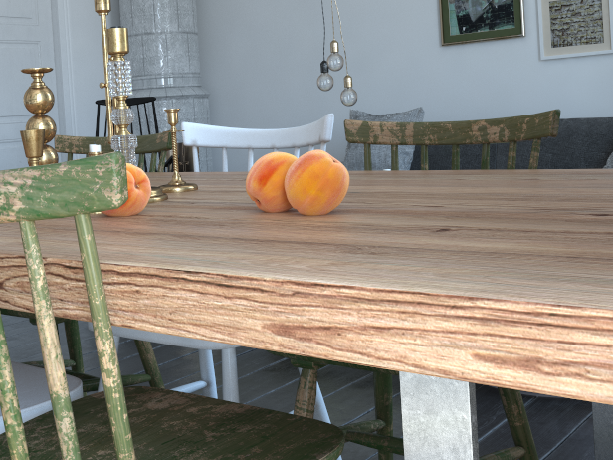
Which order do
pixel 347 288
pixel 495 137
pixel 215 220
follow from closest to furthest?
pixel 347 288 → pixel 215 220 → pixel 495 137

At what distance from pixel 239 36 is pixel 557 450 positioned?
5037mm

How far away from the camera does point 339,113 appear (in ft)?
20.6

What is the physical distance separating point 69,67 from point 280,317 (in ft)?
20.0

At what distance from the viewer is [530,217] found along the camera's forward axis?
105 centimetres

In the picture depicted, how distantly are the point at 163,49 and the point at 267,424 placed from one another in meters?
5.62

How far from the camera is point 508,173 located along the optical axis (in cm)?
160

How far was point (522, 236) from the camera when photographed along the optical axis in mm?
908

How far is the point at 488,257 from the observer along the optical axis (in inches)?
31.0

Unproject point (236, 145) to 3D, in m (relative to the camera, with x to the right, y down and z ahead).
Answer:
(-0.17, -0.21, 2.17)

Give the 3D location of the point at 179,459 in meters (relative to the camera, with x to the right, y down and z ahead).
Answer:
(-0.15, 0.27, 1.09)

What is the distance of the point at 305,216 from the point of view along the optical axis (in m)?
1.17

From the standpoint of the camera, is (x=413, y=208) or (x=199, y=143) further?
(x=199, y=143)

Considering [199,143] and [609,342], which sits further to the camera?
[199,143]

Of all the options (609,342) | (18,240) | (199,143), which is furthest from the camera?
(199,143)

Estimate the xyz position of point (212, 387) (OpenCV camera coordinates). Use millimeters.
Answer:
(-234, 385, 2200)

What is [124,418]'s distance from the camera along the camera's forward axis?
87 centimetres

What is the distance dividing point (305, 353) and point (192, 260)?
17cm

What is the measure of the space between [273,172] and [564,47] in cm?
449

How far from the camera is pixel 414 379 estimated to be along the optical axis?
970mm

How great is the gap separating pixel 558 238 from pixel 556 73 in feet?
15.6

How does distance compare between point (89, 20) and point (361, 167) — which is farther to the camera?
point (89, 20)

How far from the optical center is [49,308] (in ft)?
2.73
